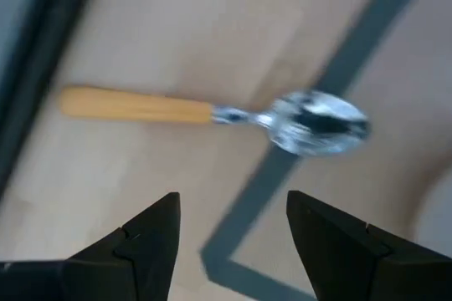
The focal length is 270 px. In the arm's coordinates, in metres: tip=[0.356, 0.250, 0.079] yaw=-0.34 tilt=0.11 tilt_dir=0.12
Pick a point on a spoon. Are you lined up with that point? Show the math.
Spoon: pixel (213, 113)
Where the gripper would land: (211, 148)
Offset right in the image ≈ 0.001 m
Offset up in the image ≈ 0.025 m
Image right, in the arm's axes = (cos(yaw), sin(yaw)) = (cos(-0.34), sin(-0.34)) = (0.943, -0.333)
Image up, in the arm's axes = (-sin(yaw), cos(yaw)) = (0.333, 0.943)
Move = offset right × image right + offset up × image up = 0.001 × (0.943, -0.333) + 0.025 × (0.333, 0.943) = (0.009, 0.023) m
Goal = tip + move = (0.356, 0.250) + (0.009, 0.023) = (0.365, 0.273) m
Distance to move = √(0.009² + 0.023²) = 0.025 m
Lined up (within 0.02 m)? 0.025 ≥ 0.02, so no
